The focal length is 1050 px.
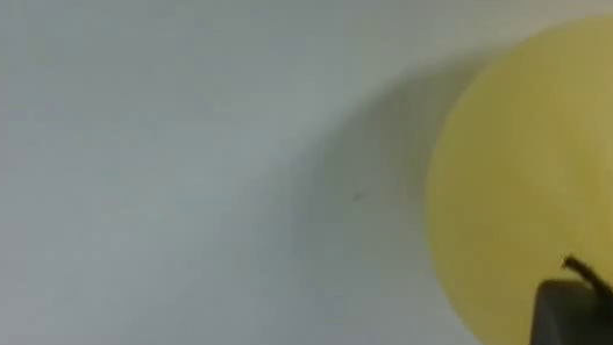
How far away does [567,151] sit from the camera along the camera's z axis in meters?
0.133

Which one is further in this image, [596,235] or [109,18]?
[109,18]

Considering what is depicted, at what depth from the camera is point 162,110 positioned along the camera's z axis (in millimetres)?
164

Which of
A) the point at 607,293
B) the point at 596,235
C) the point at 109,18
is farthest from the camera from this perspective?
the point at 109,18

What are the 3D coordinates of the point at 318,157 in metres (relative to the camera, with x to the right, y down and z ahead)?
(0.002, -0.002, 0.167)

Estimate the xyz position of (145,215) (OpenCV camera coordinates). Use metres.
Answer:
(-0.026, 0.007, 0.169)

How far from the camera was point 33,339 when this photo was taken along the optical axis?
0.175m

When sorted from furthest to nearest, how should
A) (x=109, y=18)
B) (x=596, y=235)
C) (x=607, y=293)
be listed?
(x=109, y=18) > (x=596, y=235) > (x=607, y=293)

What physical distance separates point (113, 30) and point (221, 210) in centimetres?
3.4

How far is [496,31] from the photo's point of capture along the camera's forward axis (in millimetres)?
163

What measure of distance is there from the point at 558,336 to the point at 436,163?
5.0 cm

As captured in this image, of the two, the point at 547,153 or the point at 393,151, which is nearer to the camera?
the point at 547,153

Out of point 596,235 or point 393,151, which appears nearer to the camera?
point 596,235

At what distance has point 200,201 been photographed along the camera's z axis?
169 millimetres

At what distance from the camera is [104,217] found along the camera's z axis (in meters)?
0.169

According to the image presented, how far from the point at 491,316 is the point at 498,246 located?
0.011 metres

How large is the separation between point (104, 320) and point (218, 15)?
0.054 meters

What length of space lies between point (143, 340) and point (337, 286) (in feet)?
0.109

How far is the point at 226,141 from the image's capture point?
166mm

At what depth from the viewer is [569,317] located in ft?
0.349

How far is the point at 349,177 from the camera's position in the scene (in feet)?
0.554

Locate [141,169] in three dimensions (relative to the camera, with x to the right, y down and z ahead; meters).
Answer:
(-0.026, -0.001, 0.166)
